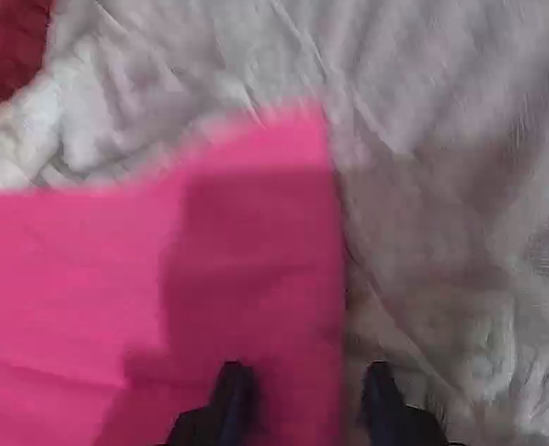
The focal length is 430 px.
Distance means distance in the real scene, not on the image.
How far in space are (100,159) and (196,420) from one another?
15.3cm

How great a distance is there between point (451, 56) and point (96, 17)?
0.17 metres

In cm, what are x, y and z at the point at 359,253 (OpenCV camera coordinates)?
(2.6, 0.9, 13.1)

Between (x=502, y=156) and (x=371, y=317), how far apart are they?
6.6cm

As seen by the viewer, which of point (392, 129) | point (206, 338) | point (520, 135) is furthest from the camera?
point (206, 338)

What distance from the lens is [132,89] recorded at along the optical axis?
0.596 feet

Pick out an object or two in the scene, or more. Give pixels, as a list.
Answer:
- pink pants (79,305)

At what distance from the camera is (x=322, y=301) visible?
12.9cm

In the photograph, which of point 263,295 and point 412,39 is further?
point 263,295

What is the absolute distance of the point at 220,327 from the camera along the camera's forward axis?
133mm

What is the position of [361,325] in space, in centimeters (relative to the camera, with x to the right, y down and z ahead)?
(2.7, 3.1, 12.8)

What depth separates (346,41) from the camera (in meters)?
0.11

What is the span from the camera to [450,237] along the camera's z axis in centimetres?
9.8

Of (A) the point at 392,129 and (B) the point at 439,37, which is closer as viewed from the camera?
(B) the point at 439,37

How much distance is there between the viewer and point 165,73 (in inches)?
7.01

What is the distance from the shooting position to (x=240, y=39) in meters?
0.16

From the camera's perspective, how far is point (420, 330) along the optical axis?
11.2 centimetres

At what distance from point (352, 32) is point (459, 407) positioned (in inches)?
4.20
